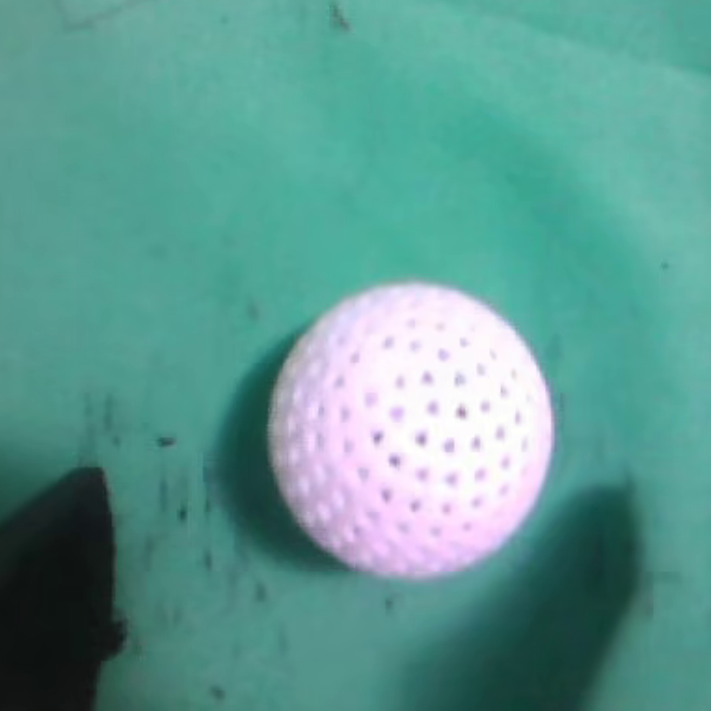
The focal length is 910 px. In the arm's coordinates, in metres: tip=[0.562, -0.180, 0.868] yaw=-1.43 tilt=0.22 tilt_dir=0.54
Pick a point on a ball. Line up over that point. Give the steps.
Ball: at (410, 429)
Spot straight below the gripper: (410, 461)
Gap right in the picture ≈ 0.001 m
Gap up in the picture ≈ 0.006 m
Picture right, in the arm's axes = (cos(yaw), sin(yaw)) = (cos(-1.43), sin(-1.43)) = (0.140, -0.990)
Picture up, in the arm's axes = (-sin(yaw), cos(yaw)) = (0.990, 0.140)
Move = gap right × picture right + gap up × picture up = 0.001 × (0.140, -0.990) + 0.006 × (0.990, 0.140) = (0.006, 0.000) m
Goal = tip + move = (0.562, -0.180) + (0.006, 0.000) = (0.568, -0.180) m
Length of the move = √(0.006² + 0.000²) = 0.006 m
Lined up to begin with (within 0.02 m)? 0.006 < 0.02, so yes
